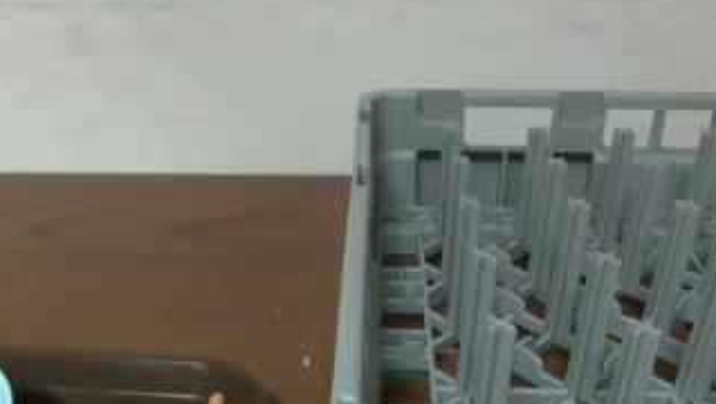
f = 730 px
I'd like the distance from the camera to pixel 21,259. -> about 492 mm
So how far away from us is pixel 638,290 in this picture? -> about 434 mm
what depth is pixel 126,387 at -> about 363 mm
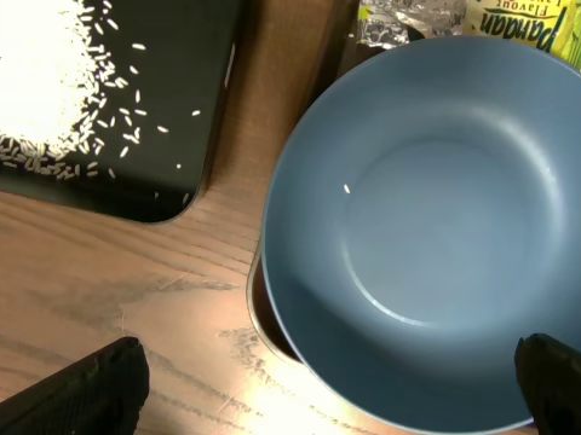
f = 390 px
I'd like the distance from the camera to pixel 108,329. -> about 255 mm
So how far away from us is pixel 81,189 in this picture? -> about 246 mm
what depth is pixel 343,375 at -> about 203 mm
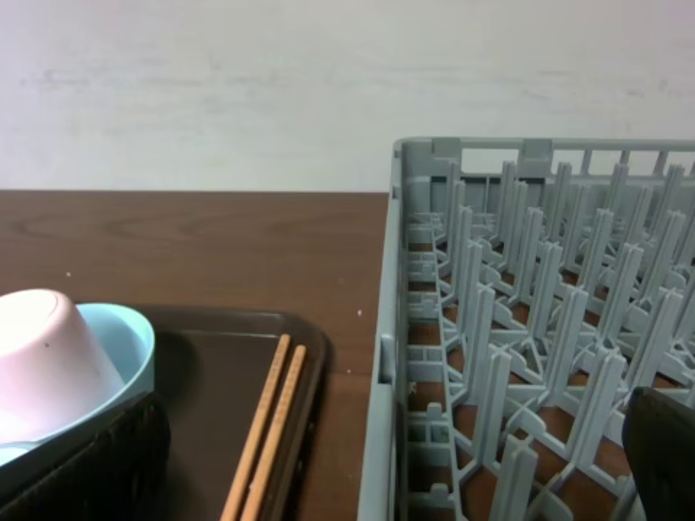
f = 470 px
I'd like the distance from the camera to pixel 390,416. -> about 179 mm
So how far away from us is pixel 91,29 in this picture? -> about 553 mm
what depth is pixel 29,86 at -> about 596 mm
